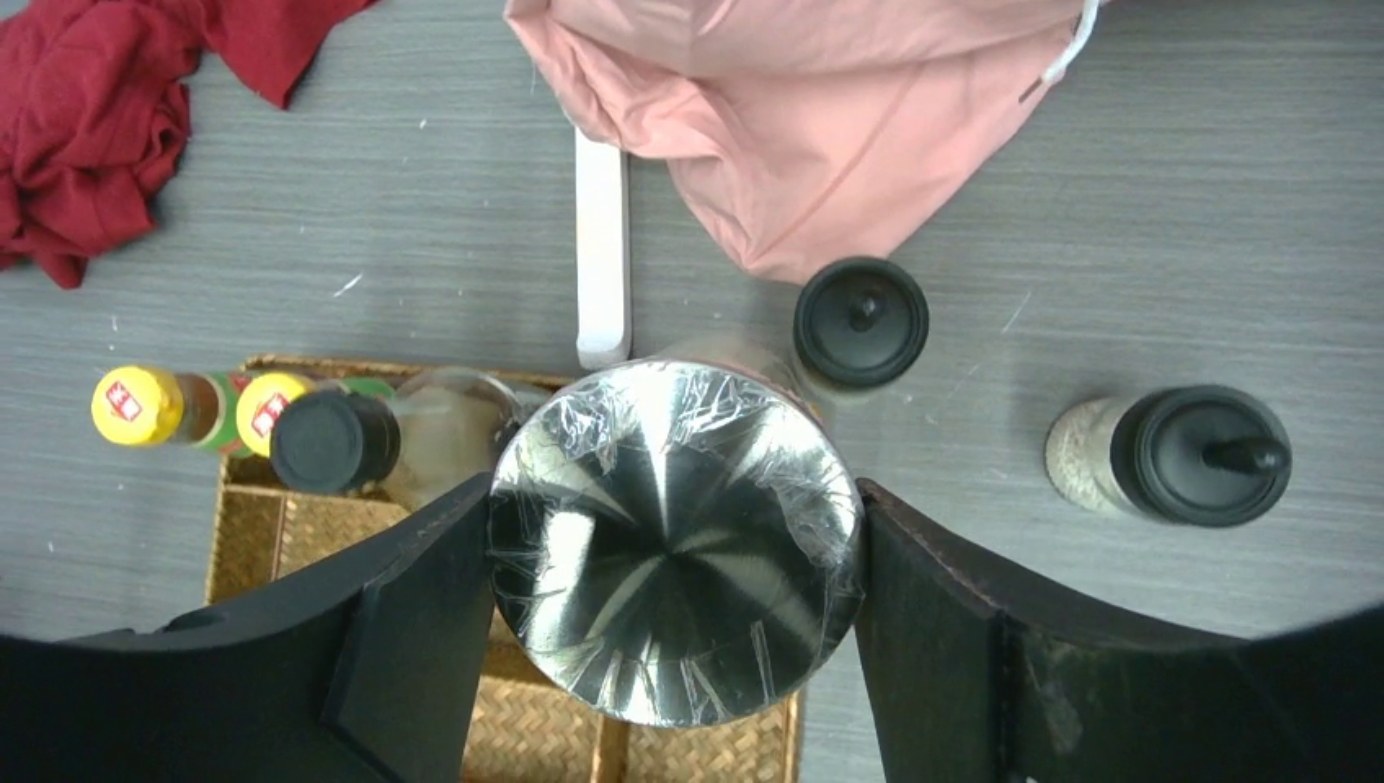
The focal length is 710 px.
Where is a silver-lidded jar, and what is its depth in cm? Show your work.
Pixel: (678, 571)
Edge pixels: (488, 544), (862, 544)
Apparent size = 862 - 488 = 374 px
True size ~ 6.6 cm
Distance from the camera = focal length * true size / apparent size = 710 * 6.6 / 374 = 12.5 cm
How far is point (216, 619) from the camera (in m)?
0.072
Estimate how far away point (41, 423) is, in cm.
51.2
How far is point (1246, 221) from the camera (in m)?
0.400
